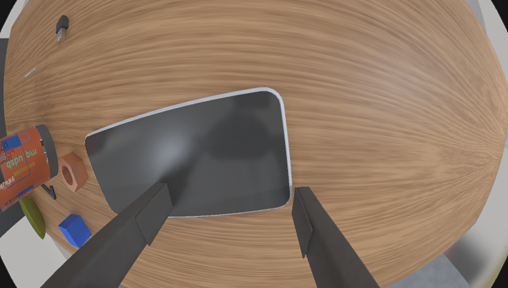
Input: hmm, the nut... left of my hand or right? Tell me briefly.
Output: Left, I think.
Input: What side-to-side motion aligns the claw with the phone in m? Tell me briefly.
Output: Probably 0.015 m to the left.
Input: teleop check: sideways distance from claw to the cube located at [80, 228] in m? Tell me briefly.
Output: Just about 0.205 m to the left.
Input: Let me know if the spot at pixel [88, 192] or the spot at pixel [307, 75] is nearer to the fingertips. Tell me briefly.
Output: Looks like the spot at pixel [307, 75].
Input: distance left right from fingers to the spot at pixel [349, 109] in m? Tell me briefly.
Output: Just about 0.076 m to the right.
